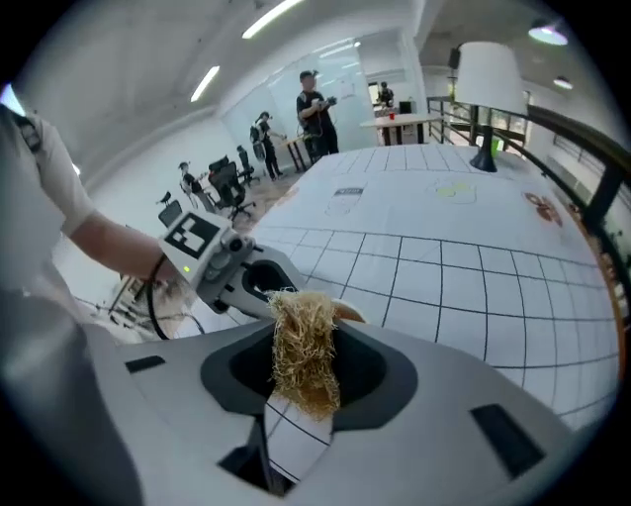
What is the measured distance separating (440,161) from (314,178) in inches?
19.01

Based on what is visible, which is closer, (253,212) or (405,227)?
(405,227)

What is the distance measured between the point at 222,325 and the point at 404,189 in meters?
0.532

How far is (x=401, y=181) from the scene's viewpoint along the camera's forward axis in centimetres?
36.7

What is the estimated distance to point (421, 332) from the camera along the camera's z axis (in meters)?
0.151

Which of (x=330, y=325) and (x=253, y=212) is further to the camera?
(x=253, y=212)

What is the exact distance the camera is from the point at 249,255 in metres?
0.192

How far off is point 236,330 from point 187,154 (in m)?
5.490

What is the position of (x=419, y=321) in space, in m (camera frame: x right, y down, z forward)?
(0.132, 0.087, 0.160)

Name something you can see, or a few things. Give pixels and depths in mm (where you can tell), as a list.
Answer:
- scrubber (304, 356): 78 mm
- white-shaded lamp (491, 79)

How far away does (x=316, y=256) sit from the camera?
11.70 inches

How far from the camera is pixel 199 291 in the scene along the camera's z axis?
14.6 cm

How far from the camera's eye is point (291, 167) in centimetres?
389.2

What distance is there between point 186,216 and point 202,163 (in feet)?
17.228

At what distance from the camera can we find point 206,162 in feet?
11.386

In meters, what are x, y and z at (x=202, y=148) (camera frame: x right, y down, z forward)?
(-3.424, -3.159, 3.267)

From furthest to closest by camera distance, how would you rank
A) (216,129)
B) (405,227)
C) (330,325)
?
1. (216,129)
2. (405,227)
3. (330,325)

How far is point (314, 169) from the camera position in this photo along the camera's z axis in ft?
2.210
